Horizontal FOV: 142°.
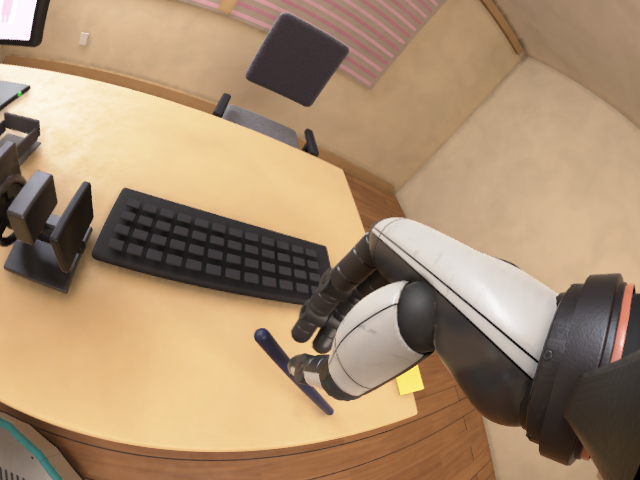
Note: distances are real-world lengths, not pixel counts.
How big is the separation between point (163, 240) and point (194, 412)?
10.28 inches

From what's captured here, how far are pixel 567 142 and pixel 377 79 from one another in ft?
6.327

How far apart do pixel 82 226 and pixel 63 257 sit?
0.196 ft

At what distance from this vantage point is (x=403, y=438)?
114.7 centimetres

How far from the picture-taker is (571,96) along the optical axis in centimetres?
136.7

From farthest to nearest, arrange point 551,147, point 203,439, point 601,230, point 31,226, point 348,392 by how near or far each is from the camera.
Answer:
point 551,147, point 601,230, point 203,439, point 31,226, point 348,392

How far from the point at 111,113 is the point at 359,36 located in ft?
6.934

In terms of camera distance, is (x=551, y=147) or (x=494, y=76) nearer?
(x=551, y=147)

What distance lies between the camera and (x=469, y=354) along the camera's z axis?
6.8cm

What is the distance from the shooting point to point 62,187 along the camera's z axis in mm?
300

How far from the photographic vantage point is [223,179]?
567 mm

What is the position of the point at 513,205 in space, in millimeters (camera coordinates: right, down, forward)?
(1805, -322, 1924)

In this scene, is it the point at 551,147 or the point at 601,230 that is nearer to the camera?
the point at 601,230

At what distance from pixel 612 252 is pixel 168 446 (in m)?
2.545

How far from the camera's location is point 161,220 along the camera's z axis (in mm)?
387

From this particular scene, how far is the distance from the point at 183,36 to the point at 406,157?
8.947 ft

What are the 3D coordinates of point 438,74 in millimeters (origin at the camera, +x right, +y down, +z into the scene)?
(1223, -1708, 2088)

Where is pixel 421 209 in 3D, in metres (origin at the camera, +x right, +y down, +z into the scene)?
(1.219, -0.366, 2.925)

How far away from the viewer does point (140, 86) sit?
167.6cm

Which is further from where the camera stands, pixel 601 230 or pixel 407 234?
pixel 601 230

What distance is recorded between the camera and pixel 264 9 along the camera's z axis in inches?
57.22

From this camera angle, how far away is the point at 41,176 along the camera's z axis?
17.9cm

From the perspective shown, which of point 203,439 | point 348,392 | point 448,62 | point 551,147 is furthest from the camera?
point 448,62
